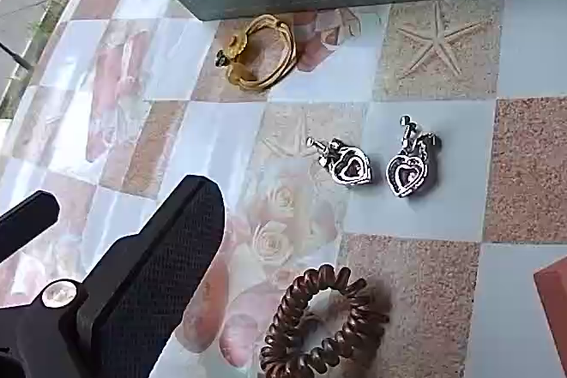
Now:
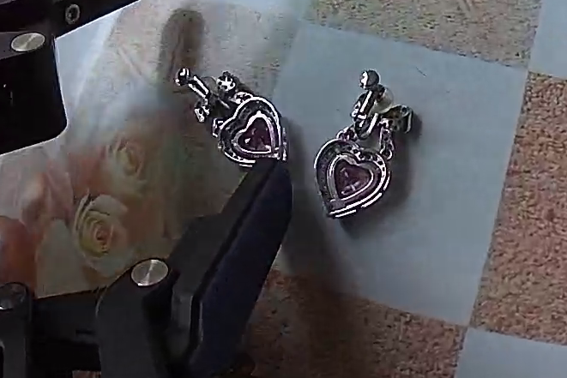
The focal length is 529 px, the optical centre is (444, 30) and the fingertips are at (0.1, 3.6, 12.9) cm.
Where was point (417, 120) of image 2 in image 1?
[438, 139]
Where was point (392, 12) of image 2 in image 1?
[417, 86]
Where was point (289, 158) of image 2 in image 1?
[373, 175]
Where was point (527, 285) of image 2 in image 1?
[510, 214]
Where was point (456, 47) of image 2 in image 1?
[455, 96]
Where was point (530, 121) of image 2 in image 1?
[500, 126]
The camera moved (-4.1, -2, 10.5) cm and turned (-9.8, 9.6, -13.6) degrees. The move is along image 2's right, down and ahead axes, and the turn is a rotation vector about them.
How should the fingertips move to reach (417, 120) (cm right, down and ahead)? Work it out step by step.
Same point in image 1: (438, 139)
Lens distortion: small
With the camera's turn undone = (438, 139) rotated by (9.8, -9.6, 13.6) degrees = (335, 34)
Shift in y = 34 - 120 = -86 px
Pixels from centre = 34 - 30 = 4 px
Depth = (focal length * move down - pixels from centre * move ahead) / shift = (529 * (-2) - 4 * 10.5) / (-86) = (-1058 - 42) / (-86) = -1100 / (-86) = 12.8 cm
Right of the camera = (x - centre x) * depth / focal length = (417 - 444) * 12.8 / 529 = -0.7 cm
Down from the camera = (y - centre y) * depth / focal length = (120 - 30) * 12.8 / 529 = 2.2 cm
Offset = (right, down, depth) - fingertips = (-0.7, 2.2, 12.8) - (0.1, 3.6, 12.9) = (-0.8, -1.4, -0.1) cm
Between the fingers? maybe
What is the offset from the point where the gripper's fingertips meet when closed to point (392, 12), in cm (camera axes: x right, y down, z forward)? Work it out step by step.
Same point in image 1: (417, 86)
Lens distortion: small
With the camera's turn undone = (417, 86) rotated by (9.8, -9.6, 13.6) degrees = (325, -23)
Shift in x = 325 - 392 = -67 px
Pixels from centre = 325 - 444 = -119 px
Depth = (focal length * move right - pixels from centre * move ahead) / shift = (529 * (-4.1) - (-119) * 10.5) / (-67) = (-2168.9 - (-1249.5)) / (-67) = -919.4 / (-67) = 13.7 cm
Right of the camera = (x - centre x) * depth / focal length = (392 - 444) * 13.7 / 529 = -1.3 cm
Down from the camera = (y - centre y) * depth / focal length = (12 - 30) * 13.7 / 529 = -0.5 cm
Offset = (right, down, depth) - fingertips = (-1.3, -0.5, 13.7) - (0.1, 3.6, 12.9) = (-1.4, -4.1, 0.8) cm
Between the fingers? no
